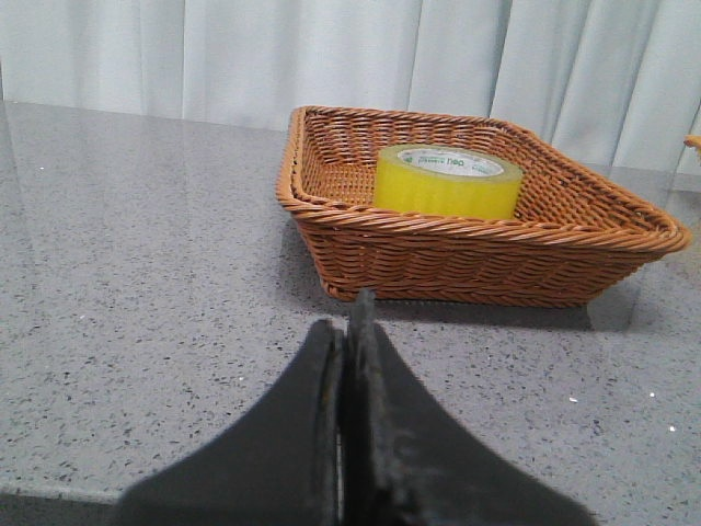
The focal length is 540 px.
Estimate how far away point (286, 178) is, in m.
0.317
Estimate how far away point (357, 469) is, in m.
0.081
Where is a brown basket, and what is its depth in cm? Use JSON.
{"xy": [472, 236], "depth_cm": 28.1}
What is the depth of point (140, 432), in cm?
21.5
